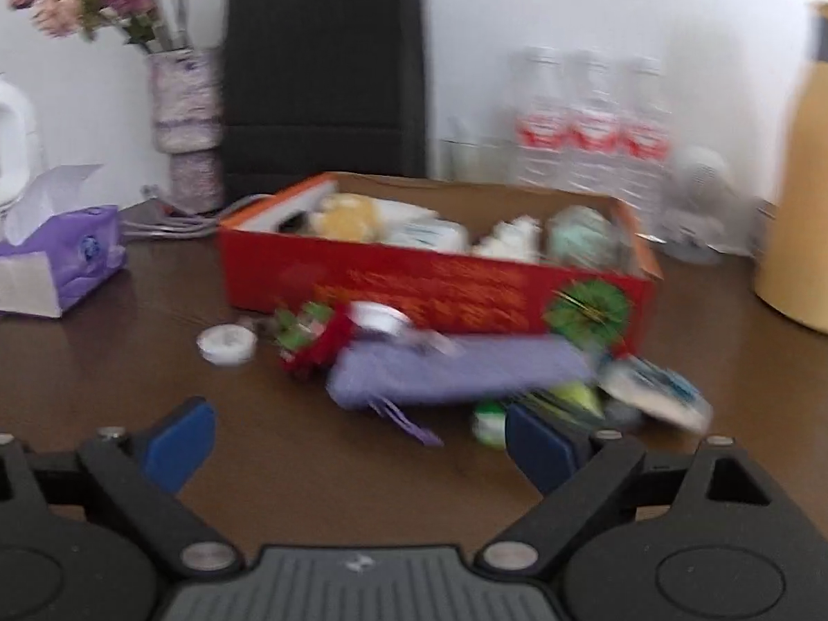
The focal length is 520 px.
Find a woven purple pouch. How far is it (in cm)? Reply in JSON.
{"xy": [381, 376], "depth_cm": 28.4}
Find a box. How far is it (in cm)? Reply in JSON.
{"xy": [454, 295], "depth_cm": 34.7}
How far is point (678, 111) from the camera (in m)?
0.518
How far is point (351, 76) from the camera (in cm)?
54.9
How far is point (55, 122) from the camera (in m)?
0.901
